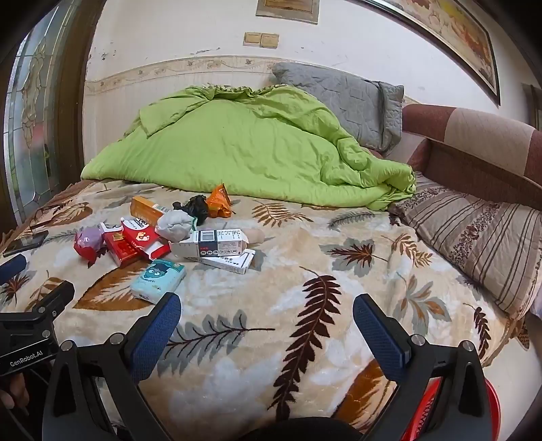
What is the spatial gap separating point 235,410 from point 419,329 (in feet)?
0.883

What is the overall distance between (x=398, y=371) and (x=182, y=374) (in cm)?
19.6

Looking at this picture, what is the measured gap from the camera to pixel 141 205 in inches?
13.66

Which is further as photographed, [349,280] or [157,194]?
[157,194]

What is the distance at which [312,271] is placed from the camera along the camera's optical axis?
33.3cm

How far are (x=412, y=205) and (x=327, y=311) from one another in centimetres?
54.4

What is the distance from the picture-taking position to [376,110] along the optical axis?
76.3 centimetres

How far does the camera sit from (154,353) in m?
0.069

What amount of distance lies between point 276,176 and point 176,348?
1.835 ft

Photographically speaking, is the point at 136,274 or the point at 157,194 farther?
the point at 157,194

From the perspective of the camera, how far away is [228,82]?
2.636 ft

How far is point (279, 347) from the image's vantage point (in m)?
0.206

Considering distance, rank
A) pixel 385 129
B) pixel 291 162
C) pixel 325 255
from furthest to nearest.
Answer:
1. pixel 385 129
2. pixel 291 162
3. pixel 325 255

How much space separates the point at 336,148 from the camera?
71.3 centimetres

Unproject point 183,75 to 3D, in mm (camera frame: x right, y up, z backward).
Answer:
(-420, 801, -756)

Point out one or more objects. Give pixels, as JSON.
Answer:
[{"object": "brown-striped beige pillow", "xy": [481, 244]}]

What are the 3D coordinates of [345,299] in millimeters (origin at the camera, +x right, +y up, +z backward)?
(114, -94, -279)

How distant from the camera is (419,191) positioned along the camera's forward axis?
0.599 meters
